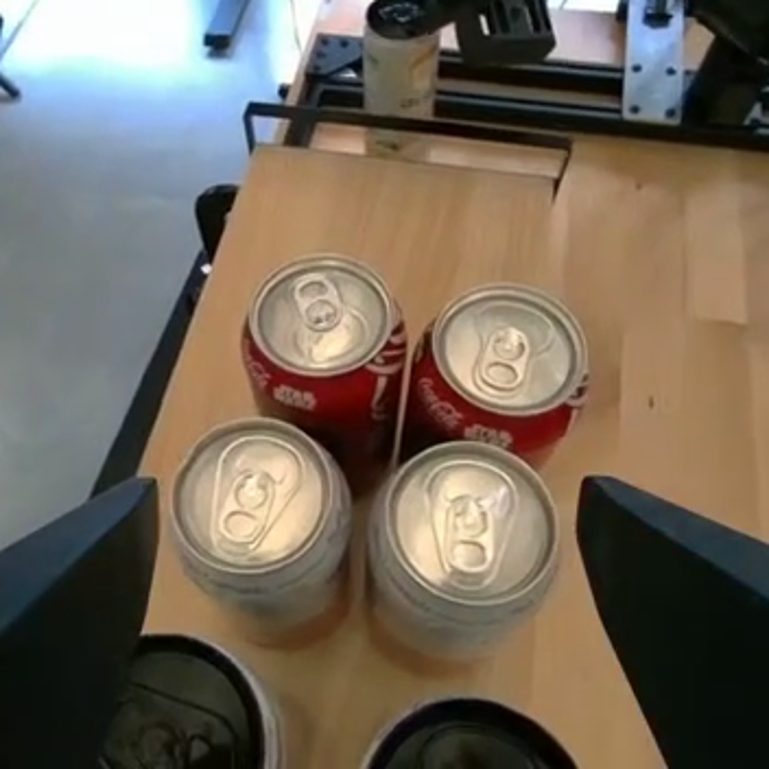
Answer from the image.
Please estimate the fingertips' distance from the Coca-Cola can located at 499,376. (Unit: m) approximately 0.150 meters
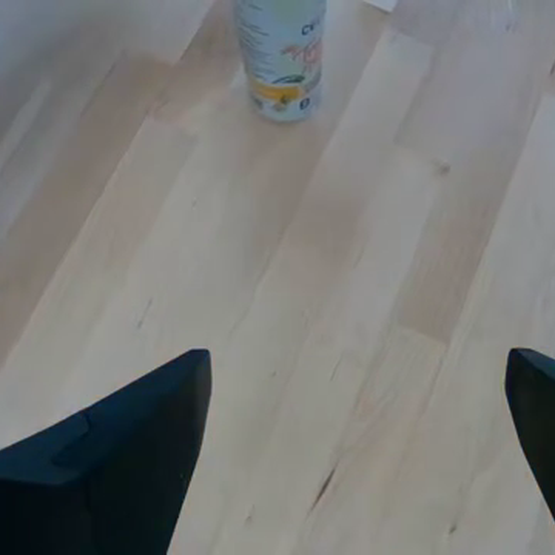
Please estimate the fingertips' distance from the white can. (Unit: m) approximately 0.252 meters
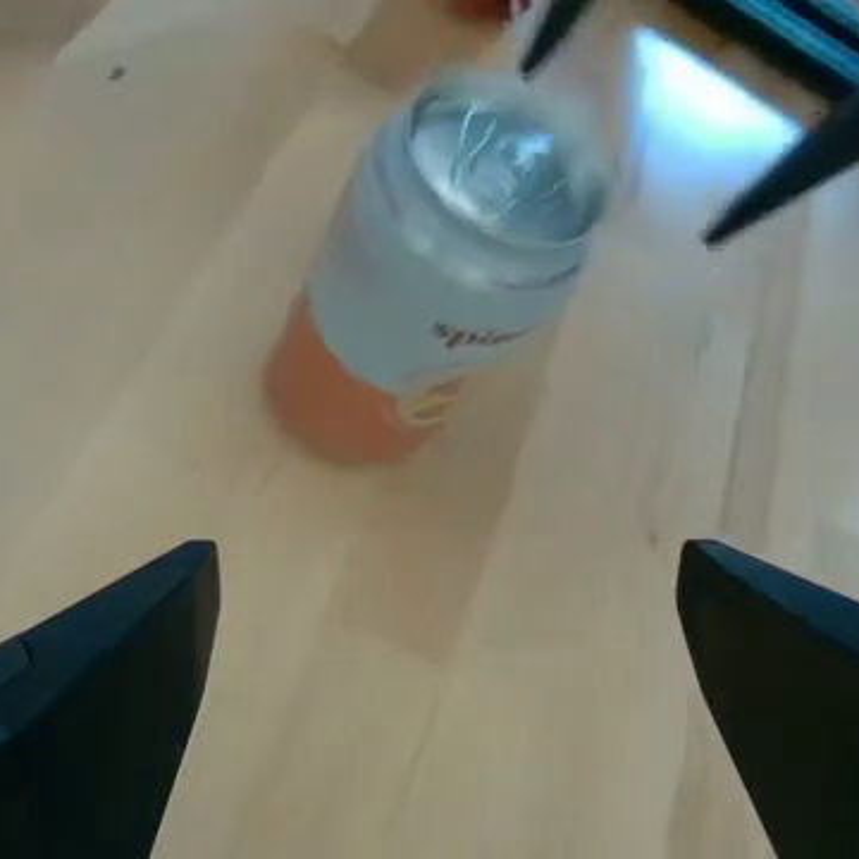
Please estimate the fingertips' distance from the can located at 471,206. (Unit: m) approximately 0.105 meters
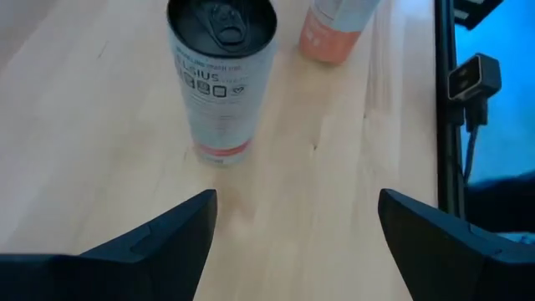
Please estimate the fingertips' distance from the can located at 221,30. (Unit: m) approximately 0.090 meters
